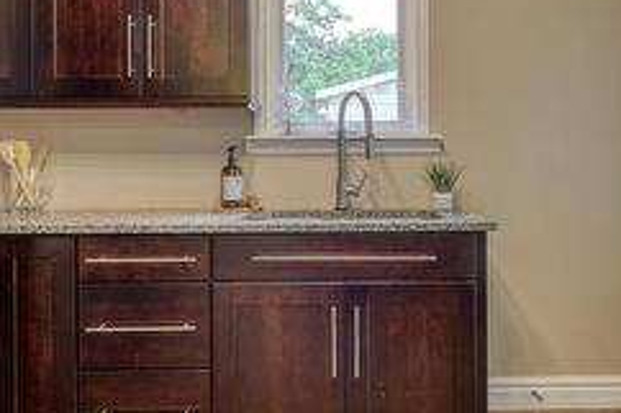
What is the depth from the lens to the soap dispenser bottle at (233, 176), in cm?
304.3
